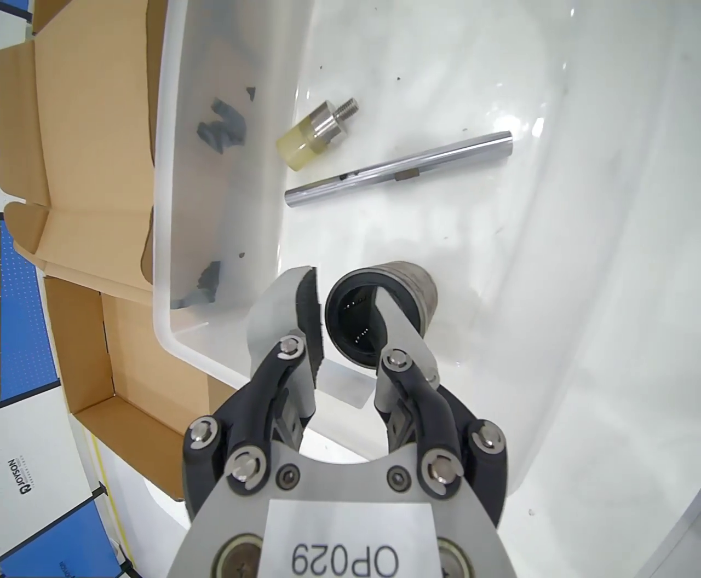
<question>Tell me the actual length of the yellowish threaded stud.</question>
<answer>Probably 0.064 m.</answer>
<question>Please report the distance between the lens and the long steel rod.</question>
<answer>The long steel rod sits about 0.169 m away.</answer>
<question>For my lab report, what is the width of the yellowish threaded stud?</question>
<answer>Somewhere near 0.024 m.</answer>
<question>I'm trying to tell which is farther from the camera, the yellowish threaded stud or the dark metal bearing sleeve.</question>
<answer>The yellowish threaded stud is deeper.</answer>
